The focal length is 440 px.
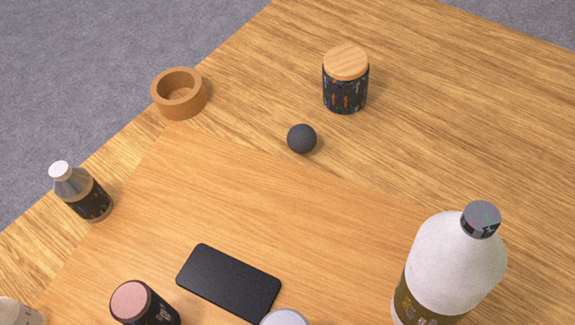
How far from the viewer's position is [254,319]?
63.8cm

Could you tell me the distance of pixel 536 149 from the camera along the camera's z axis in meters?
0.760

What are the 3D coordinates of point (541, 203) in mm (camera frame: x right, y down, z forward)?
(408, 66, 706)

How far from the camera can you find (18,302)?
0.619 meters

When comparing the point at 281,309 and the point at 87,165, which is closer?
the point at 281,309

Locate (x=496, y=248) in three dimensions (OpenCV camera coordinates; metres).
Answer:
(0.189, 0.078, 0.398)

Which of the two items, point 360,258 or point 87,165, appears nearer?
point 360,258

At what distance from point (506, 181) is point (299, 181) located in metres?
0.347

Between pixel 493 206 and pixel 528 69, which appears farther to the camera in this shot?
pixel 528 69

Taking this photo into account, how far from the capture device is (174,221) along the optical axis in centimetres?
74.6

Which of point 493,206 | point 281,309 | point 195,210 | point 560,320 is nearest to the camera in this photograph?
point 493,206

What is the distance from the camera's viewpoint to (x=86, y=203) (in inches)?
27.85

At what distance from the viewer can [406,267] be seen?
0.496 meters

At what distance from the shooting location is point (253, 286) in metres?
0.665

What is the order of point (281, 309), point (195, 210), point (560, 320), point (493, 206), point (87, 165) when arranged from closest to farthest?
point (493, 206), point (281, 309), point (560, 320), point (195, 210), point (87, 165)

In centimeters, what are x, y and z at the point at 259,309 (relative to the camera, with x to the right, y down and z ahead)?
(-4.1, 21.6, 64.5)

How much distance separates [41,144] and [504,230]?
1693 millimetres

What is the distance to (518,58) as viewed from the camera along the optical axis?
87.8cm

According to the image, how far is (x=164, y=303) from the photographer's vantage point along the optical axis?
592mm

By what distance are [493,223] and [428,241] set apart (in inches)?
2.86

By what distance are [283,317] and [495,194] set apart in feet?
1.375

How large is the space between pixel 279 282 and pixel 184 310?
150mm

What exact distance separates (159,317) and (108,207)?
0.861 ft
